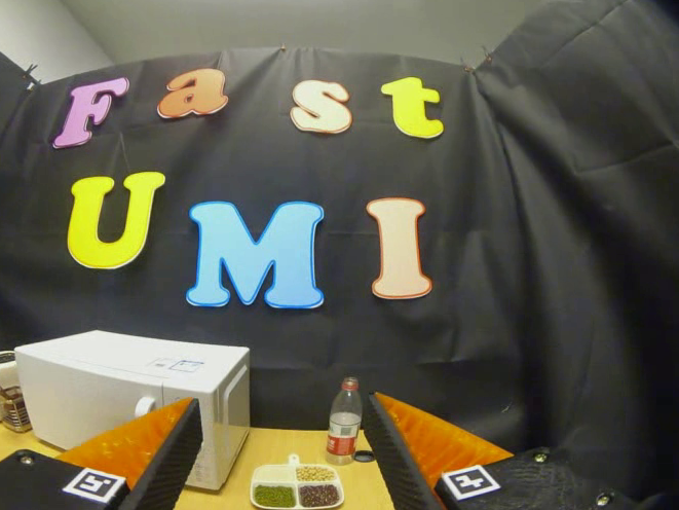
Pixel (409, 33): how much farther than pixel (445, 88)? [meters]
0.889 meters
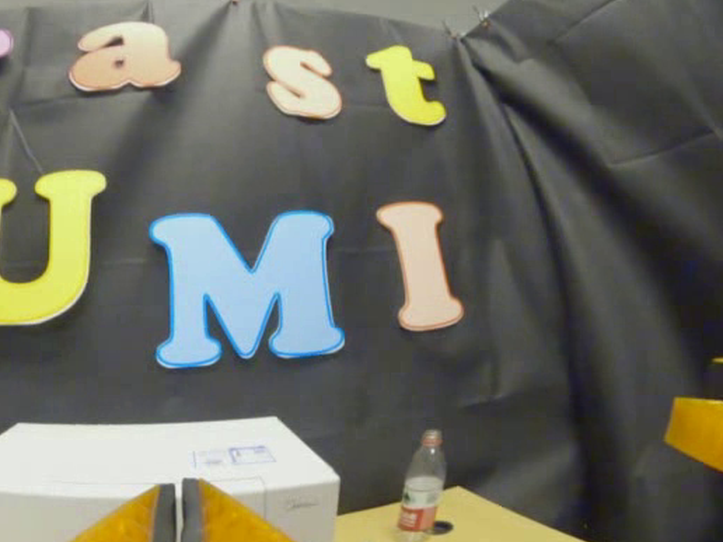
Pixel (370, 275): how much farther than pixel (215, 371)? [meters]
0.197 meters
